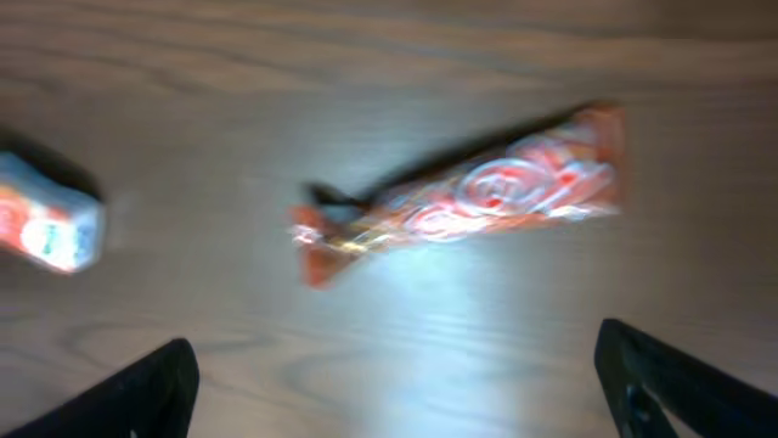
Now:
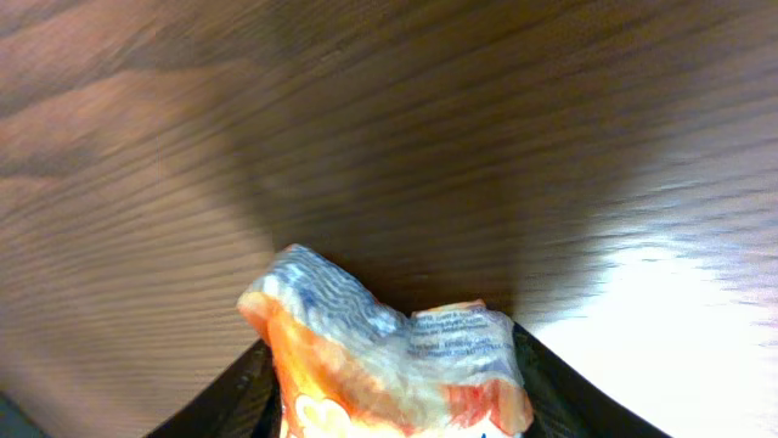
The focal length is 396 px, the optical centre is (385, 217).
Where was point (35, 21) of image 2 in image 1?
out of view
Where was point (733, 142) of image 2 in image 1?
[176, 156]
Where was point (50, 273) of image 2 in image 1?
out of view
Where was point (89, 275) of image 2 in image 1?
out of view
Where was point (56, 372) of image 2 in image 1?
out of view
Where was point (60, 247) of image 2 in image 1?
out of view
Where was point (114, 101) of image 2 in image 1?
out of view
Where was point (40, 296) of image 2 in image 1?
out of view
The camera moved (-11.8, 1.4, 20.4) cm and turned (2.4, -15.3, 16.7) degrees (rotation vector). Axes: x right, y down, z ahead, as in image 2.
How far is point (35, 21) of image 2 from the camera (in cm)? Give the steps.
In image 1: out of view, so can't triangulate
Depth ~ 8.8 cm
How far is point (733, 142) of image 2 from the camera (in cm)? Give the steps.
In image 1: (176, 156)
Lens distortion: small
With the camera's turn undone = (176, 156) rotated by (-2.4, 15.3, -16.7) degrees = (291, 220)
Shift in x = 291 - 733 = -442 px
Pixels from centre = 291 - 385 = -94 px
Depth = (focal length * move right - pixels from centre * move ahead) / shift = (396 * (-11.8) - (-94) * 20.4) / (-442) = (-4672.8 - (-1917.6)) / (-442) = -2755.2 / (-442) = 6.2 cm
